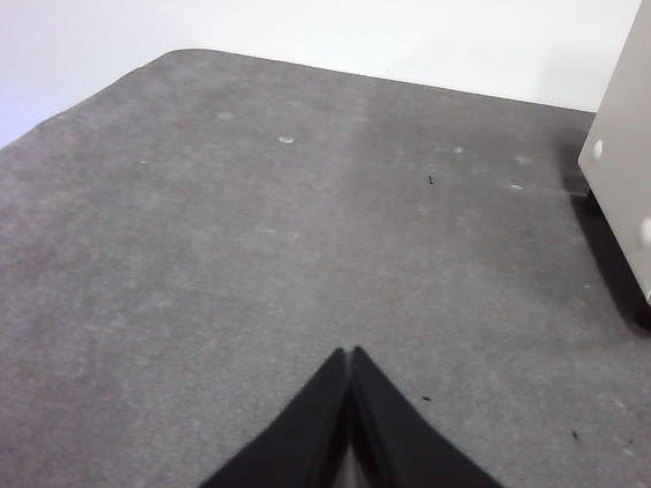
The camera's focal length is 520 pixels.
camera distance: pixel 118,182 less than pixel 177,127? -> Yes
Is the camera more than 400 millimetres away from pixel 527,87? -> Yes
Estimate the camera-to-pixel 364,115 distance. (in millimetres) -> 577 millimetres
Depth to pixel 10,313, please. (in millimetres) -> 284 millimetres
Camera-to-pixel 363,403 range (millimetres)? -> 94 millimetres
